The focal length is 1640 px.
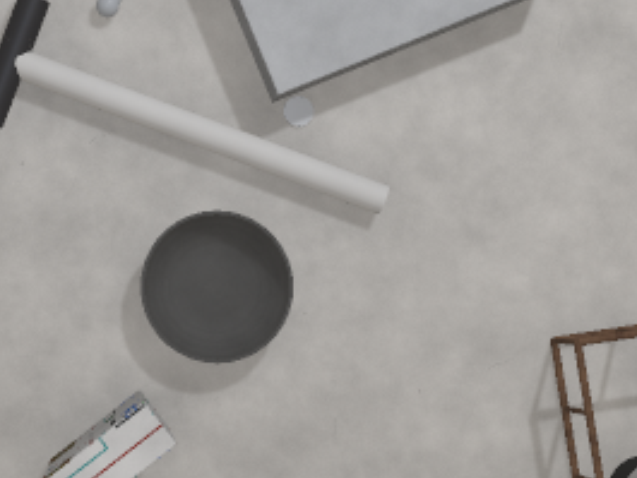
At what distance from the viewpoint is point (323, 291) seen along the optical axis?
136.3 centimetres

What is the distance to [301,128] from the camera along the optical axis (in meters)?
1.367

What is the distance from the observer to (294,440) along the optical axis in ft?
4.445

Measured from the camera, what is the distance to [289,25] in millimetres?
1318

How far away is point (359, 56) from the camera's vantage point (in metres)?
1.324
